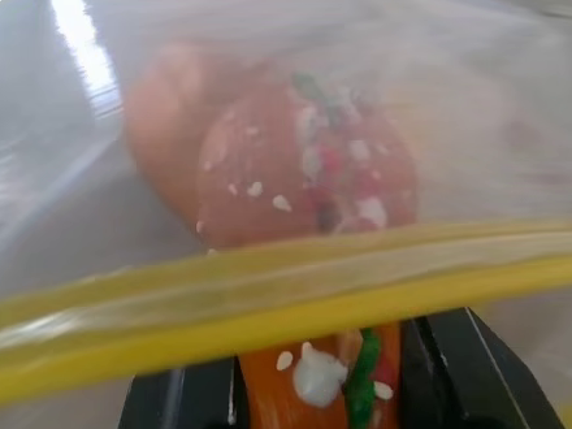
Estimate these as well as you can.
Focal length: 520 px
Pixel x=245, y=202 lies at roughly 0.077 meters from the camera.
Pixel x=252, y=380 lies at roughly 0.066 meters from the camera.
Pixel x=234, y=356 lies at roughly 0.066 meters from the camera.
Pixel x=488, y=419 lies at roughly 0.060 meters from the camera.
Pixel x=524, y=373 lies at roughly 0.066 meters from the camera.
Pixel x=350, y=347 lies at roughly 0.068 meters from the camera.
